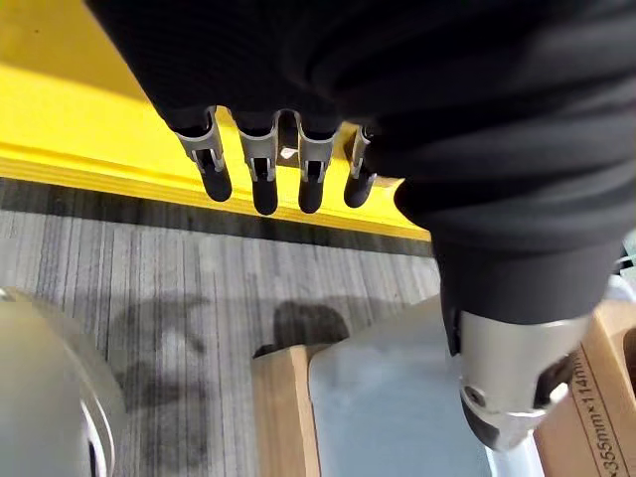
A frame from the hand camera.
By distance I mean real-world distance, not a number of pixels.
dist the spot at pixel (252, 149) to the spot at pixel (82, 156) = 35.9cm.
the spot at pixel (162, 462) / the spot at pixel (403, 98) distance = 59.7cm.
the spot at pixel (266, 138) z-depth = 13.7cm.
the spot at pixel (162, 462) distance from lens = 45.9cm.
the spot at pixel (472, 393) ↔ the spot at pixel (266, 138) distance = 12.4cm.
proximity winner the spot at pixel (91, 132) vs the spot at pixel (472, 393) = The spot at pixel (472, 393).
